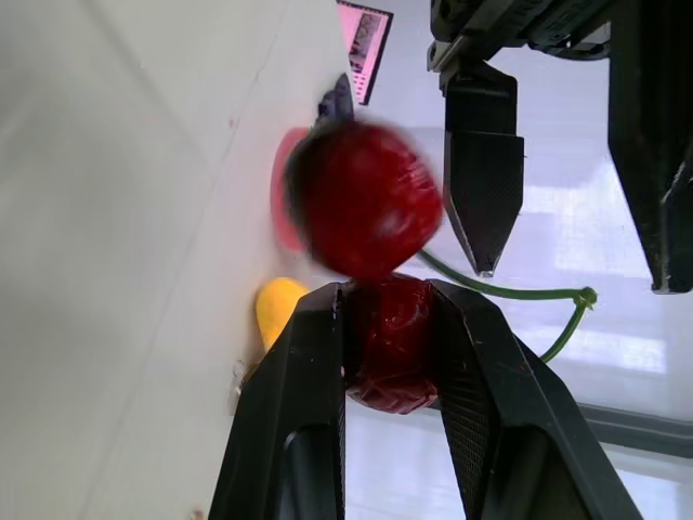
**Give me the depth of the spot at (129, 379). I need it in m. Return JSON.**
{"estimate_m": 0.29}

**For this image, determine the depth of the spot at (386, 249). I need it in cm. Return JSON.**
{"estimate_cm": 8}

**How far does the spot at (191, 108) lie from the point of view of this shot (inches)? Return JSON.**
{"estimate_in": 13}

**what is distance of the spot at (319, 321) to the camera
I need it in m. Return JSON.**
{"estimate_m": 0.08}

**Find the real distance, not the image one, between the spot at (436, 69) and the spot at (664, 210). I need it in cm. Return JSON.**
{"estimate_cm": 11}

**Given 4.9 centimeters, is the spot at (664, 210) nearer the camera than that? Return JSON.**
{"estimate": false}

